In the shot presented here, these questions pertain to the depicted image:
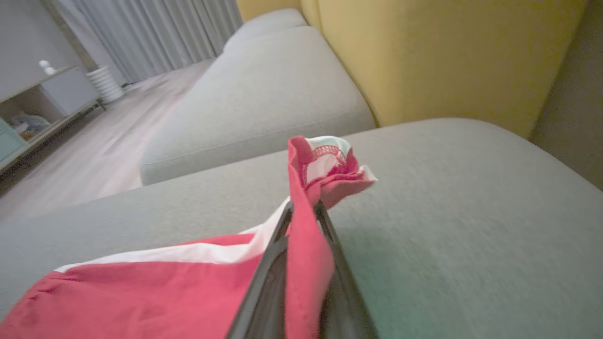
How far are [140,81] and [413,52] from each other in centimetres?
401.1

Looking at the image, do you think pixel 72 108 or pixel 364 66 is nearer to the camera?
pixel 364 66

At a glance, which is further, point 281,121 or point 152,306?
point 281,121

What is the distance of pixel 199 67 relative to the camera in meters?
2.84

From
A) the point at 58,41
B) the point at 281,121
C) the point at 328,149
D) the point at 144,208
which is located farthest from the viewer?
the point at 58,41

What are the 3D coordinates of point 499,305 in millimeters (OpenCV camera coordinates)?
(128, 76, 145)

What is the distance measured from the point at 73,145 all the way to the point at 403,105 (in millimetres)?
2574

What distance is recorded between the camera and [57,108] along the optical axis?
1.97 metres

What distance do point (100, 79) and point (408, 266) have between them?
353.3cm

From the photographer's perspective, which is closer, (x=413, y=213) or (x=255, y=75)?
(x=413, y=213)

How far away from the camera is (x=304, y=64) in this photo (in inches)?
26.46

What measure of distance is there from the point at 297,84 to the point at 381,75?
0.698ft

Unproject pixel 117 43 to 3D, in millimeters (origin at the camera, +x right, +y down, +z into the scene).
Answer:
(-2429, -1911, 2936)

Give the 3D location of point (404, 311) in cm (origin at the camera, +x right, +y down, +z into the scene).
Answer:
(6.9, 8.3, 15.3)

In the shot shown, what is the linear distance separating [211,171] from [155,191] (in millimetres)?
85

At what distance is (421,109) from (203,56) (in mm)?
3525

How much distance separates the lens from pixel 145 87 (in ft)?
9.11

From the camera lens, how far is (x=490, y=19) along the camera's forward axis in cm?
31.5

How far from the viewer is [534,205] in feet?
0.63

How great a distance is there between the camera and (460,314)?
14.6 cm

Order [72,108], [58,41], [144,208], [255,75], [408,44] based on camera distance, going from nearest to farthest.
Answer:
[144,208]
[408,44]
[255,75]
[72,108]
[58,41]

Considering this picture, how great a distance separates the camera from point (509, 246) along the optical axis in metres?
0.17

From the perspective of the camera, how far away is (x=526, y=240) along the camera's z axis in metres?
0.17
